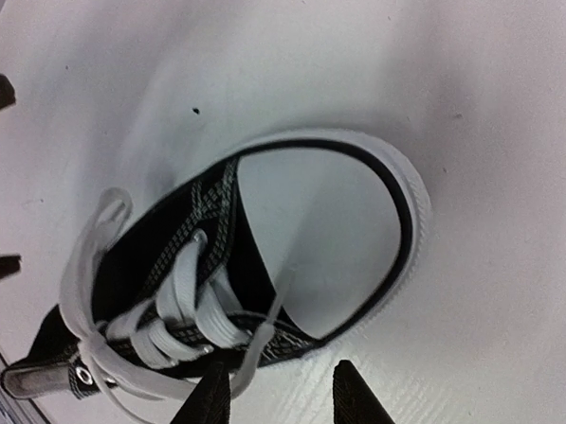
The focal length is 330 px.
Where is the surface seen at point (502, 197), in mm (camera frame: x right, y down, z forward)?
(91, -6, 115)

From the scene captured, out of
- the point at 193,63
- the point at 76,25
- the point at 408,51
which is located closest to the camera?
the point at 408,51

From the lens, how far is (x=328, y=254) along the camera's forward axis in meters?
0.10

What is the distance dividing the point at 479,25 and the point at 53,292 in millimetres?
325

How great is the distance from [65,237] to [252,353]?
0.594ft

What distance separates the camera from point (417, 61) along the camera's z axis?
0.417ft

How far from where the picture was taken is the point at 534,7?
0.345ft

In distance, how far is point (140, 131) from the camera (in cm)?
17.7

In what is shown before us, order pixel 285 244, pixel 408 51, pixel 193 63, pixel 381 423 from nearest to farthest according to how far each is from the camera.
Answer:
1. pixel 381 423
2. pixel 285 244
3. pixel 408 51
4. pixel 193 63

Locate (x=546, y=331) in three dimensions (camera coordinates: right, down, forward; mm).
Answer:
(116, 53, 105)

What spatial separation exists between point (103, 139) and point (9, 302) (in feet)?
0.73

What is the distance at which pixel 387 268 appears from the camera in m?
0.10

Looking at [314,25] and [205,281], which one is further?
[314,25]

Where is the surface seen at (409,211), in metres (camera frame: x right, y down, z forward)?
(0.038, 0.000, 0.094)

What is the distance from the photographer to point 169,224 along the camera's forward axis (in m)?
0.13

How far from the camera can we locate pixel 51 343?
0.412ft

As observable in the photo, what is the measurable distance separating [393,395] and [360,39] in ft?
0.54

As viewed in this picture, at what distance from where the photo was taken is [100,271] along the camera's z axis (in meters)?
0.14

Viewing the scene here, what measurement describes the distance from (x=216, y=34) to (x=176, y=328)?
0.15 m

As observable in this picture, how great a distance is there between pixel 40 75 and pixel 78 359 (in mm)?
262

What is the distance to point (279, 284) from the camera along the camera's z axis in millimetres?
104

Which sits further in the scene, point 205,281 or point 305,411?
point 305,411

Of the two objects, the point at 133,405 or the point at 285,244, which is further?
the point at 133,405
